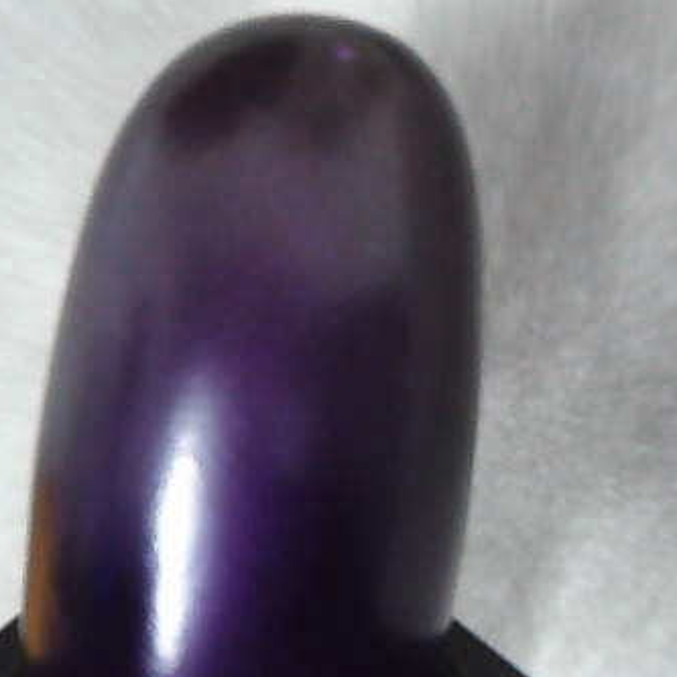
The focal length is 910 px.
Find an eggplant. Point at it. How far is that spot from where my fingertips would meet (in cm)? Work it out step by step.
Where the fingertips would meet: pixel (230, 621), depth ≈ 12.3 cm
Eggplant: pixel (251, 495), depth ≈ 7.2 cm
Forward = object depth - fingertip depth = 7.2 - 12.3 = -5.1 cm
Right of the fingertips ≈ 0.1 cm
Down from the fingertips ≈ -2.2 cm
Total distance = sqrt(forward^2 + right^2 + down^2) = sqrt((-5.1)^2 + 0.1^2 + (-2.2)^2) = 5.6 cm
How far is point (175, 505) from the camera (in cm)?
7.3
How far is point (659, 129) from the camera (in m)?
0.148
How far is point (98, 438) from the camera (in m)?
0.077
